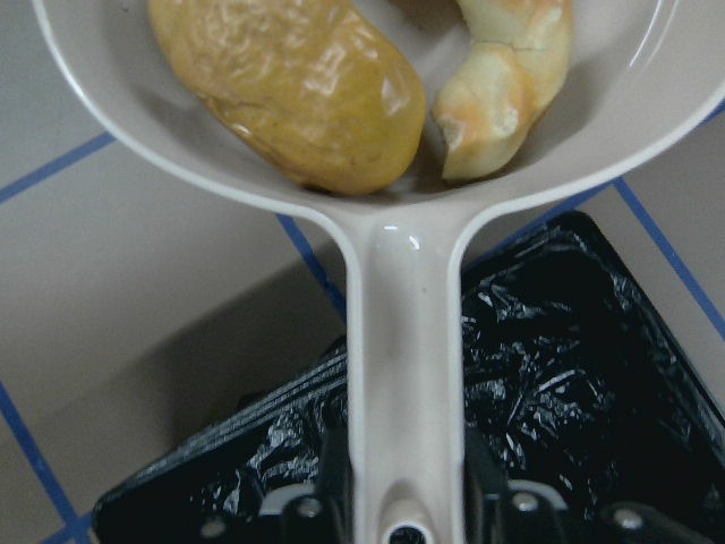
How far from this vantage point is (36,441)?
0.369m

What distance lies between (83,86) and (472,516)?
0.148 m

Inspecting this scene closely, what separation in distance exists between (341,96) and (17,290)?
1.127 ft

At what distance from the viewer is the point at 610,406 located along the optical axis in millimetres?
340

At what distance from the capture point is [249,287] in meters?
0.391

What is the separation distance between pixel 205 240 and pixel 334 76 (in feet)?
0.886

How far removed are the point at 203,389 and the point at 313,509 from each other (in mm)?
293

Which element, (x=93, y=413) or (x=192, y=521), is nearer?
(x=192, y=521)

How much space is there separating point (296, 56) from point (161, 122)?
0.153 feet

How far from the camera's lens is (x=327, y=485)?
4.65 inches

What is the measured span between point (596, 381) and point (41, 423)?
0.382m

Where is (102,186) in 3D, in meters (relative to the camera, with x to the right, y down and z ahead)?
(-0.198, -0.066, 0.397)

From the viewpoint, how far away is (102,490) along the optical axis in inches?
14.45

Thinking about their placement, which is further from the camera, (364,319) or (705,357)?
(705,357)

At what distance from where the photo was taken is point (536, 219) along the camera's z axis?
411 millimetres

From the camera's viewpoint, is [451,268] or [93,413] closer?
[451,268]

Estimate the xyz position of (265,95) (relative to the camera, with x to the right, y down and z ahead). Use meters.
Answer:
(-0.029, -0.053, 0.156)

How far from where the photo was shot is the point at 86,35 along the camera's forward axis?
15.2cm

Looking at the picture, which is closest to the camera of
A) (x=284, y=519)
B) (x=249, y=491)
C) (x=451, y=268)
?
(x=284, y=519)

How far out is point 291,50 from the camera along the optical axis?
15.1cm

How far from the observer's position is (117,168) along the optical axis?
0.400 m

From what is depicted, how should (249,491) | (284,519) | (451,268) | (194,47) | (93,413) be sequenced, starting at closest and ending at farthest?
(284,519) → (451,268) → (194,47) → (249,491) → (93,413)

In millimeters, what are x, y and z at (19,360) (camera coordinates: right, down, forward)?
(-247, 62, 375)
